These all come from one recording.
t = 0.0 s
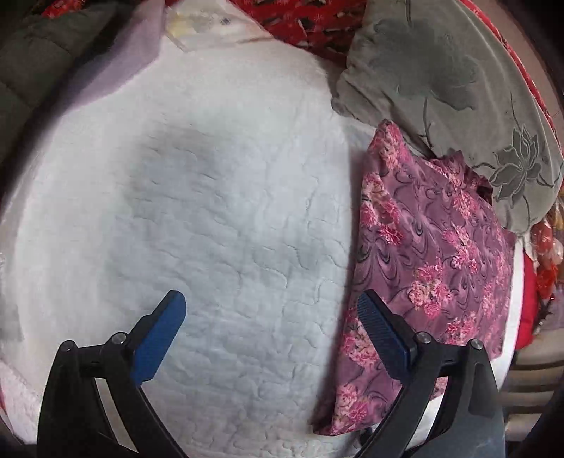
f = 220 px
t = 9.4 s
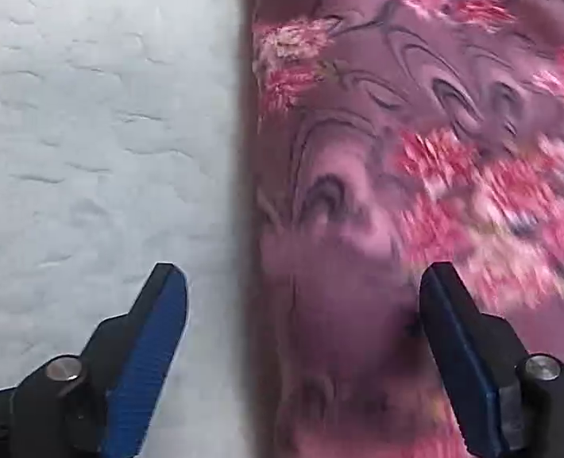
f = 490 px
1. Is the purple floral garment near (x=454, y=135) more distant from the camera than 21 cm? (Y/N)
N.
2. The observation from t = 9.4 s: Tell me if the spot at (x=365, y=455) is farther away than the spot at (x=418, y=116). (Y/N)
N.
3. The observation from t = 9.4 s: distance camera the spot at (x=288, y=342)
14.1 cm.
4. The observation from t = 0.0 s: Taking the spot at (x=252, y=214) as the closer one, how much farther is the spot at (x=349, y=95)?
5.8 cm.
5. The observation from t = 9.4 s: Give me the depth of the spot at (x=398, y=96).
15.3 cm.
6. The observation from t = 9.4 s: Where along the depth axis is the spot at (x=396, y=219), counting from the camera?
14.5 cm.
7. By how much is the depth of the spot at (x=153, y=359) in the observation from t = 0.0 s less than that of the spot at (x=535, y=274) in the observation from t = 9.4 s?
8.3 cm.
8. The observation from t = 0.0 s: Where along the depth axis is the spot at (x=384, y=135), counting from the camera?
18.0 cm.
